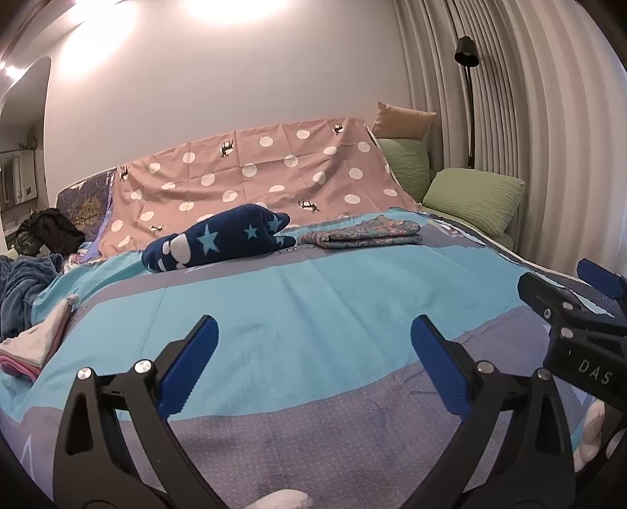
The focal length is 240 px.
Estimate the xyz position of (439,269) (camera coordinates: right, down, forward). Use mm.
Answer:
(196, 33, 341)

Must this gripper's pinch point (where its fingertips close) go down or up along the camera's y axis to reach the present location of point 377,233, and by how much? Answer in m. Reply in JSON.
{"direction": "up", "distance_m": 0.063}

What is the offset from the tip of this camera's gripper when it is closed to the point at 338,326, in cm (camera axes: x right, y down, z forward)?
(2.6, 4.6, 10.9)

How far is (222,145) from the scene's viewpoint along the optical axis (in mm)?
1075

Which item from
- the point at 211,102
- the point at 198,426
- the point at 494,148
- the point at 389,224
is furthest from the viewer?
the point at 211,102

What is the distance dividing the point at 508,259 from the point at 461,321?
1.381ft

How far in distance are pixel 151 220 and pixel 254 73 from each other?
98.1cm

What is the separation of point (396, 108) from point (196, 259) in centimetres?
128.8

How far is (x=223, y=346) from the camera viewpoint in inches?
8.43

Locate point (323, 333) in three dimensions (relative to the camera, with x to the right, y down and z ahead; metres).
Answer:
(0.009, 0.085, 0.232)

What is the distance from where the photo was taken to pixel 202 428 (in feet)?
0.40

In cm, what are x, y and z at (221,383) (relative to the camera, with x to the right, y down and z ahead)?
(-7.8, 11.3, 16.9)

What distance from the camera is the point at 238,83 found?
42.58 inches

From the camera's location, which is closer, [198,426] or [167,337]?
[198,426]

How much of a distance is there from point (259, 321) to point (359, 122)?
1.30 meters

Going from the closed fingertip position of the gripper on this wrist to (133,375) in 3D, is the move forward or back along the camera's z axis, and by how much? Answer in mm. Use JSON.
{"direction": "back", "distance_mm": 75}

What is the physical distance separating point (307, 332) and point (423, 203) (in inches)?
47.00

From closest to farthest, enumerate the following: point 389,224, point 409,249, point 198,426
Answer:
point 198,426, point 409,249, point 389,224

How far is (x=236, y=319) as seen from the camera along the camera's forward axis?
258mm

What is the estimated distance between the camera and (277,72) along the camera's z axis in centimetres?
111.8

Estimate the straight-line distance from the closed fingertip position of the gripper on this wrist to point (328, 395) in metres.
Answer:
0.08

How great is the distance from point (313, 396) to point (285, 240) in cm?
41.8

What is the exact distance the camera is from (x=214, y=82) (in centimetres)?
104.3

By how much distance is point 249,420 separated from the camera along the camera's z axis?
13.4 cm

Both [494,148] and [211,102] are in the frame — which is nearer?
[494,148]

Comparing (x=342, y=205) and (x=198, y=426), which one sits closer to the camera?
(x=198, y=426)

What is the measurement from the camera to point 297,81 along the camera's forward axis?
1160 millimetres
